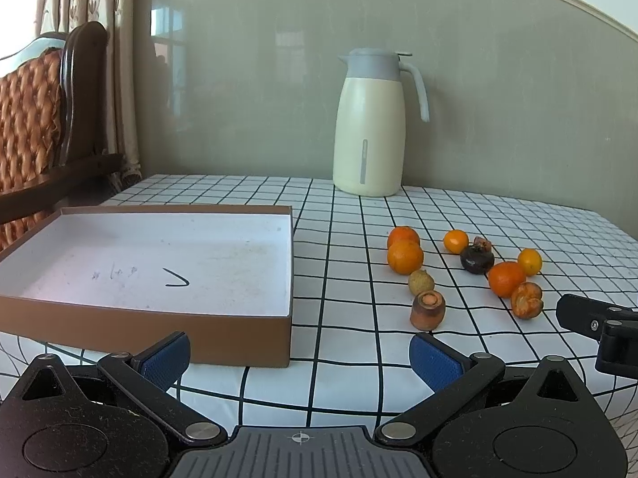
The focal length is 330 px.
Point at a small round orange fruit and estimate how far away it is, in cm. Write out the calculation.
Pixel: (406, 255)
Endpoints: (389, 265), (420, 247)
Size in pixels = √((420 − 389)² + (265 − 247)²) = 36 px
Real size ≈ 3.8 cm
Distance from the camera = focal length × real size / size in pixels = 330 × 3.8 / 36 = 34.8 cm
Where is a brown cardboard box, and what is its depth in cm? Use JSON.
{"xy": [108, 279], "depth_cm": 31.1}
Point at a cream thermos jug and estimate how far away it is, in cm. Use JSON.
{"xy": [369, 146], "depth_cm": 54.5}
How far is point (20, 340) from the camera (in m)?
0.219
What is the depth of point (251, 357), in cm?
22.0
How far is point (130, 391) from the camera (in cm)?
7.1
